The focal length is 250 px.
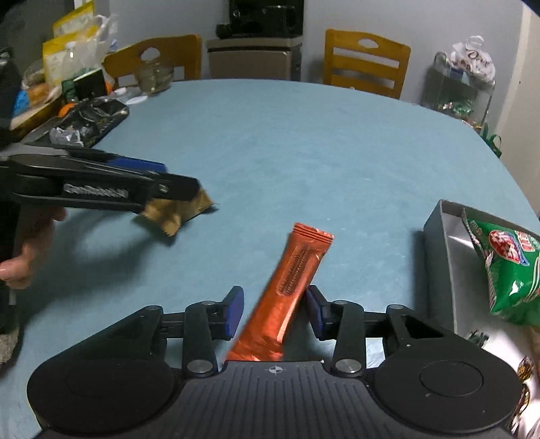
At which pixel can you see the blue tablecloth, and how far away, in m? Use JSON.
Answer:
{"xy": [304, 141], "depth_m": 0.337}

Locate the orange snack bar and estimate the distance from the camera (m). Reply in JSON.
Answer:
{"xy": [290, 297], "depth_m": 0.151}

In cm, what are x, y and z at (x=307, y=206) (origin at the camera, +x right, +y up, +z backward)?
(3.0, 2.5, -24.6)

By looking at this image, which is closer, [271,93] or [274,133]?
[274,133]

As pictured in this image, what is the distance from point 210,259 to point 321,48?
4.760 feet

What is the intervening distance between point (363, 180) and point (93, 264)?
0.30 m

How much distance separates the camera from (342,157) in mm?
310

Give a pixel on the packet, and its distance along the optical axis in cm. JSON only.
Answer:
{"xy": [176, 211], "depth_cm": 20.7}

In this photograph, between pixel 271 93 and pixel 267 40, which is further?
pixel 267 40

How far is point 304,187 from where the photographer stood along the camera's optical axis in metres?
0.27

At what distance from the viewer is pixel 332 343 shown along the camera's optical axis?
6.02 inches

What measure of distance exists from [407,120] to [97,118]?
0.62 meters

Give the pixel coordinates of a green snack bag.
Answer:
[503, 263]

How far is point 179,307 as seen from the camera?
171 millimetres

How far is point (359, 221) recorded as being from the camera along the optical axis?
233mm

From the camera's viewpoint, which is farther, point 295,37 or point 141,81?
point 295,37

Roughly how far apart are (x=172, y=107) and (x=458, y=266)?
558 millimetres

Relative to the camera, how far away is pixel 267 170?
28.7 centimetres

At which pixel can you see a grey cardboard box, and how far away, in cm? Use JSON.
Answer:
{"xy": [442, 250], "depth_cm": 17.0}

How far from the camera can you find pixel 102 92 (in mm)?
475

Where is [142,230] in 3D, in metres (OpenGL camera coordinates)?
(-0.133, 0.002, -0.225)

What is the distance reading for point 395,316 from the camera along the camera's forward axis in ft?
0.27
